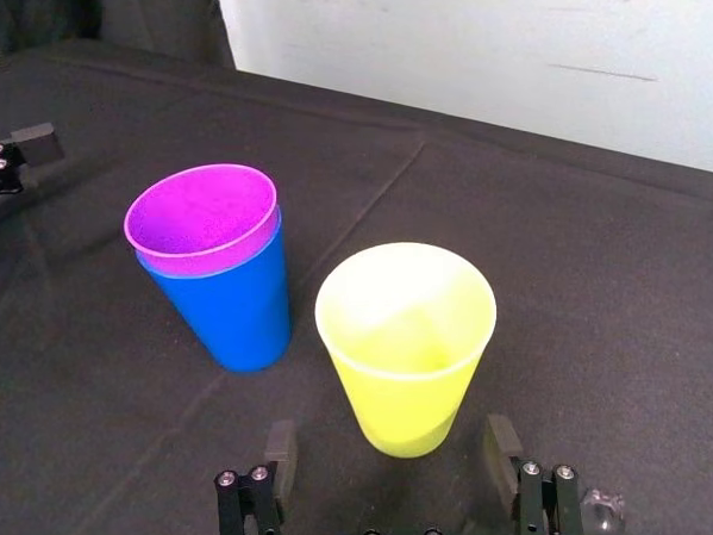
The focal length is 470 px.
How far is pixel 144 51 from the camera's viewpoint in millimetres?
610

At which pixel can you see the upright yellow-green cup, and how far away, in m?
(406, 347), 0.223 m

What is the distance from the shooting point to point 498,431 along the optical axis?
16.3 centimetres

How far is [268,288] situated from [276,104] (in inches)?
12.48

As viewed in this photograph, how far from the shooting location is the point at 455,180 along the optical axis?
0.36m

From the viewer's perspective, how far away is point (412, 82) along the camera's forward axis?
73.7cm

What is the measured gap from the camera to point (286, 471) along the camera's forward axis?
6.00 inches

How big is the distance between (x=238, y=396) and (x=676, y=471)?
20.3cm

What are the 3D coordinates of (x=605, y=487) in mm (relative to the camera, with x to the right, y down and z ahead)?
(105, 93, 193)

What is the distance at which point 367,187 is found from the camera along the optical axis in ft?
1.18

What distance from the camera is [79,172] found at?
0.41 meters

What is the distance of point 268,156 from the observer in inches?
15.90

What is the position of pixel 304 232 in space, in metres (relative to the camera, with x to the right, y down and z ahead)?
(-0.036, -0.024, 0.327)

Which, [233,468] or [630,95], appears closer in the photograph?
[233,468]

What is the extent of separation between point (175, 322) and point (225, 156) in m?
0.18

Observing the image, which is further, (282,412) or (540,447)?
(282,412)

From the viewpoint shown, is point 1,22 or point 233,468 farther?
point 1,22

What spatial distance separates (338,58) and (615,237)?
0.62 m
